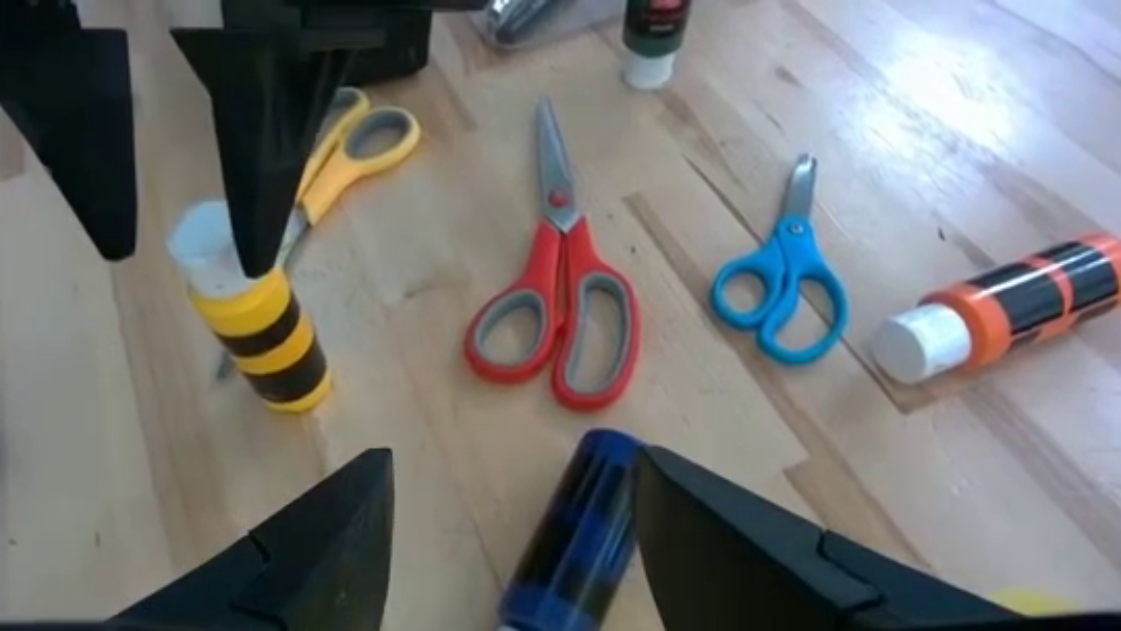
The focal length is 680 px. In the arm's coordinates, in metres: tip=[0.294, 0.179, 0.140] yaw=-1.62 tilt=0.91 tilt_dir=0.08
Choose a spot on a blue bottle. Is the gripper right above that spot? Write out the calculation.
Blue bottle: pixel (561, 542)
Where the gripper would land: (557, 625)
Gap right in the picture ≈ 0.003 m
Gap up in the picture ≈ 0.027 m
Picture right, in the arm's axes = (cos(yaw), sin(yaw)) = (cos(-1.62), sin(-1.62)) = (-0.049, -0.999)
Picture up, in the arm's axes = (-sin(yaw), cos(yaw)) = (0.999, -0.049)
Move = gap right × picture right + gap up × picture up = 0.003 × (-0.049, -0.999) + 0.027 × (0.999, -0.049) = (0.027, -0.004) m
Goal = tip + move = (0.294, 0.179) + (0.027, -0.004) = (0.321, 0.175) m
Distance to move = √(0.027² + (-0.004)²) = 0.027 m
Lined up (within 0.02 m)? 0.027 ≥ 0.02, so no
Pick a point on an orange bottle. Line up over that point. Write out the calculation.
Orange bottle: pixel (1007, 302)
Where the gripper would land: (557, 625)
Gap right in the picture ≈ 0.180 m
Gap up in the picture ≈ 0.116 m
Picture right, in the arm's axes = (cos(yaw), sin(yaw)) = (cos(-1.62), sin(-1.62)) = (-0.049, -0.999)
Picture up, in the arm's axes = (-sin(yaw), cos(yaw)) = (0.999, -0.049)
Move = gap right × picture right + gap up × picture up = 0.180 × (-0.049, -0.999) + 0.116 × (0.999, -0.049) = (0.107, -0.186) m
Goal = tip + move = (0.294, 0.179) + (0.107, -0.186) = (0.401, -0.007) m
Distance to move = √(0.107² + (-0.186)²) = 0.215 m
Lined up to begin with (within 0.02 m)? 0.215 ≥ 0.02, so no
